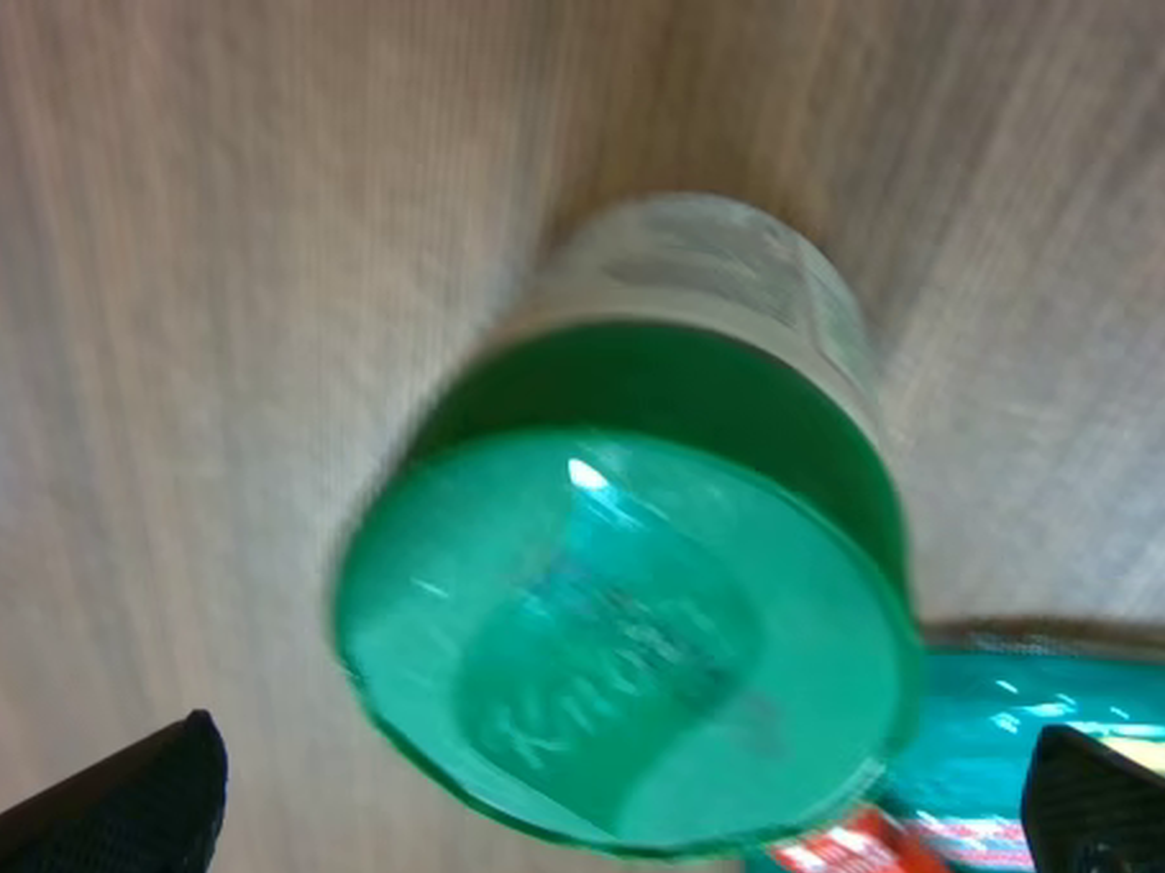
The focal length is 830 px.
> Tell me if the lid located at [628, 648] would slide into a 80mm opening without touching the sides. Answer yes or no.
Yes.
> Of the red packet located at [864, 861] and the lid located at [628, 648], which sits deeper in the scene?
That would be the red packet.
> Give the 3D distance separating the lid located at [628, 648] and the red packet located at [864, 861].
About 14.3cm.
